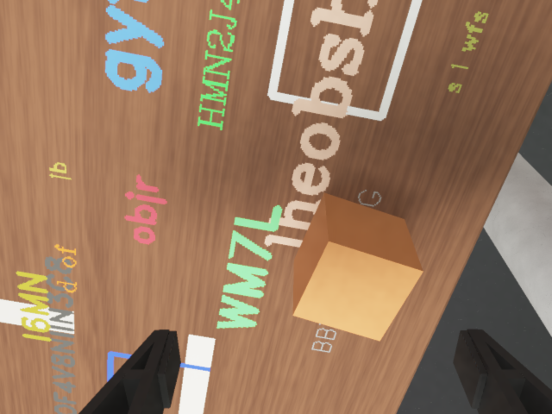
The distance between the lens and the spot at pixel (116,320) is 24.1 centimetres.
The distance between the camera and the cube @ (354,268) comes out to 17.5 centimetres.
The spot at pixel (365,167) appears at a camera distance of 19.5 centimetres.
